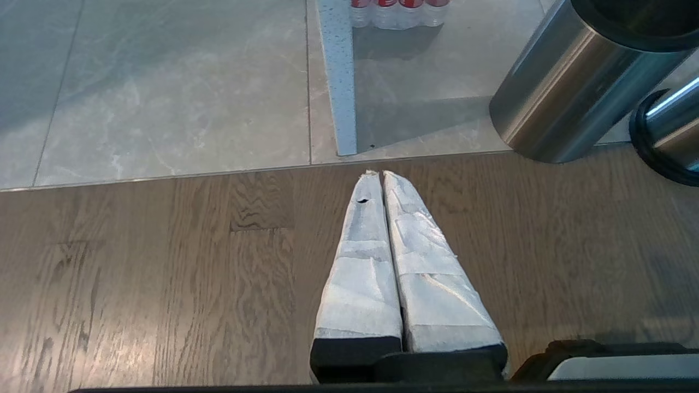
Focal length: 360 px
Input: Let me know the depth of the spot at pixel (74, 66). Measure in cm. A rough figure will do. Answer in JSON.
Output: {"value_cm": 91}
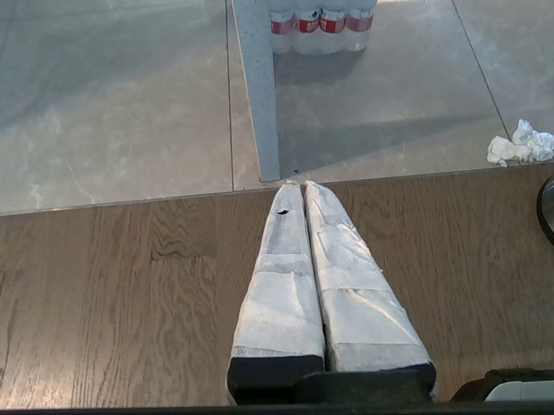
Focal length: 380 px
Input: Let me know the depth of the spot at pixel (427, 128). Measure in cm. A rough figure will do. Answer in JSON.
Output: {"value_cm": 87}
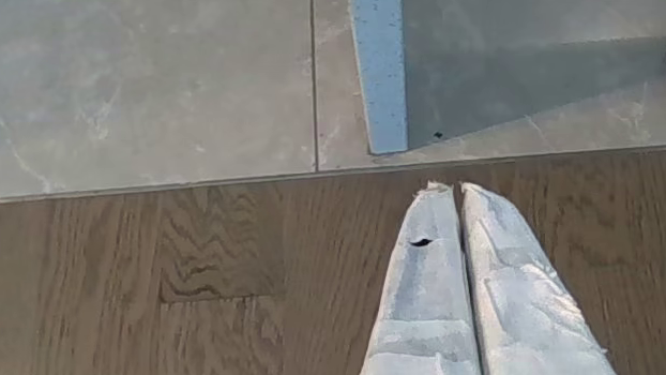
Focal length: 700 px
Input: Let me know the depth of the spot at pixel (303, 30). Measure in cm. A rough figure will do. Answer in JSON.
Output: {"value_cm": 88}
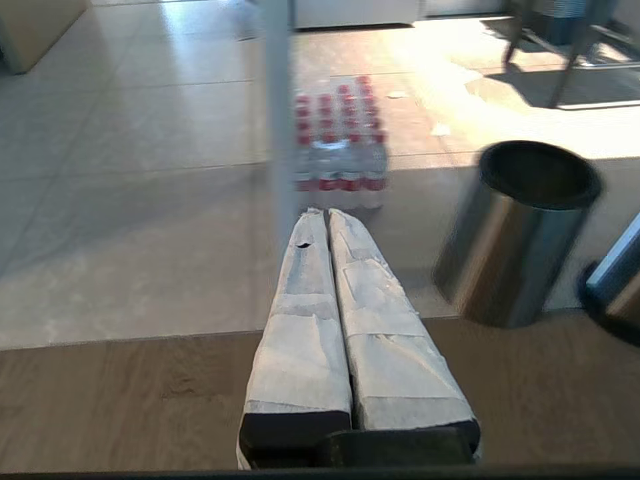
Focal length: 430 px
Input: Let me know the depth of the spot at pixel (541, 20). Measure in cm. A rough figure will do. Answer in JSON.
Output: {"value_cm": 205}
